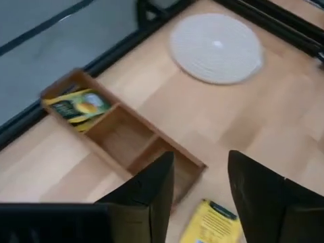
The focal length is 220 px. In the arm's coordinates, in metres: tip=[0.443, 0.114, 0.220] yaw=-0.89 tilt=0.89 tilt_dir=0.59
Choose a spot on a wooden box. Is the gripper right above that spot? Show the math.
Wooden box: pixel (123, 137)
Where the gripper would land: (172, 219)
Offset right in the image ≈ -0.080 m
Offset up in the image ≈ 0.115 m
Image right, in the arm's axes = (cos(yaw), sin(yaw)) = (cos(-0.89), sin(-0.89)) = (0.629, -0.777)
Image up, in the arm's axes = (-sin(yaw), cos(yaw)) = (0.777, 0.629)
Move = offset right × image right + offset up × image up = -0.080 × (0.629, -0.777) + 0.115 × (0.777, 0.629) = (0.039, 0.134) m
New position = tip + move = (0.443, 0.114) + (0.039, 0.134) = (0.482, 0.248) m
Distance to move = √(0.039² + 0.134²) = 0.140 m
Lined up (within 0.02 m)? 0.140 ≥ 0.02, so no
